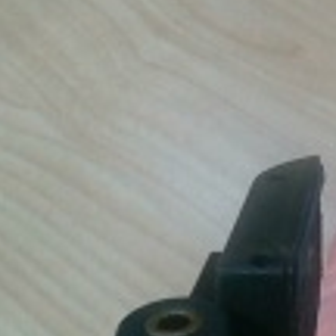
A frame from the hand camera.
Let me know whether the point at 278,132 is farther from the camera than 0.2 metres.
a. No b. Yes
b.

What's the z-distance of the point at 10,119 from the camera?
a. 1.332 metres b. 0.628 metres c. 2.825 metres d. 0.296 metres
d.

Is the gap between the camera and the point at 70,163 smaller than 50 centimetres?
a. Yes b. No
a.

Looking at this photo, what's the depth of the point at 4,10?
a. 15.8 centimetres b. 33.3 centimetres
b.

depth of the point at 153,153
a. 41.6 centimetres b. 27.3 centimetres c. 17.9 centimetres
b.

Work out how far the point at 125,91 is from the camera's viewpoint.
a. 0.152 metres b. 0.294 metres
b.

